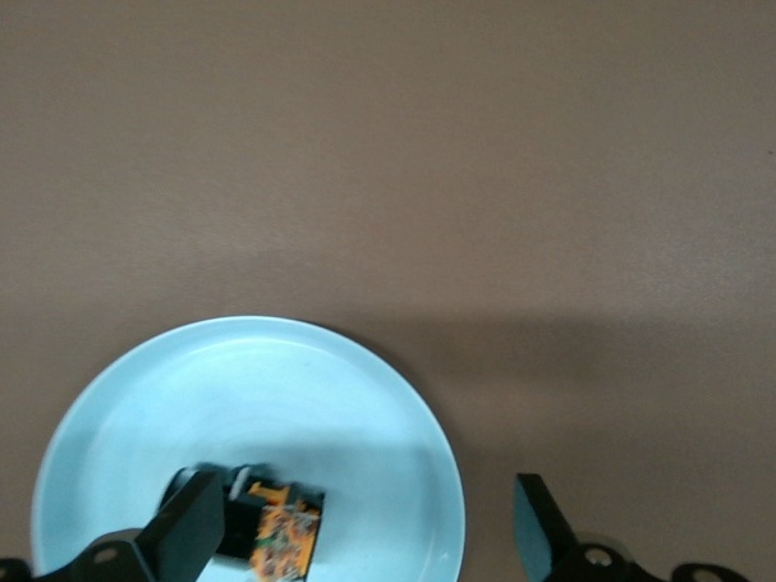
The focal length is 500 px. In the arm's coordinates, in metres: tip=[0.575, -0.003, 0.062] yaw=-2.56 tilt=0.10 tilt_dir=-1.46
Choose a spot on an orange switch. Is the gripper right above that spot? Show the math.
Orange switch: at (272, 531)
Where the gripper would land: (370, 446)
Error right in the image ≈ -0.041 m
Error up in the image ≈ -0.028 m
Image right, in the arm's axes = (cos(yaw), sin(yaw)) = (cos(-2.56), sin(-2.56)) = (-0.836, -0.549)
Image up, in the arm's axes = (-sin(yaw), cos(yaw)) = (0.549, -0.836)
Move = error right × image right + error up × image up = -0.041 × (-0.836, -0.549) + (-0.028) × (0.549, -0.836) = (0.019, 0.046) m
New position = tip + move = (0.575, -0.003) + (0.019, 0.046) = (0.594, 0.043) m
Length of the move = √(0.019² + 0.046²) = 0.050 m
Lined up (within 0.02 m)? 0.050 ≥ 0.02, so no
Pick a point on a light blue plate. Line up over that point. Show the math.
Light blue plate: at (240, 395)
Where the gripper would land: (370, 446)
Error right in the image ≈ -0.059 m
Error up in the image ≈ 0.025 m
Image right, in the arm's axes = (cos(yaw), sin(yaw)) = (cos(-2.56), sin(-2.56)) = (-0.836, -0.549)
Image up, in the arm's axes = (-sin(yaw), cos(yaw)) = (0.549, -0.836)
Move = error right × image right + error up × image up = -0.059 × (-0.836, -0.549) + 0.025 × (0.549, -0.836) = (0.063, 0.011) m
New position = tip + move = (0.575, -0.003) + (0.063, 0.011) = (0.638, 0.008) m
Length of the move = √(0.063² + 0.011²) = 0.064 m
Lined up before the move (within 0.02 m)? 0.064 ≥ 0.02, so no
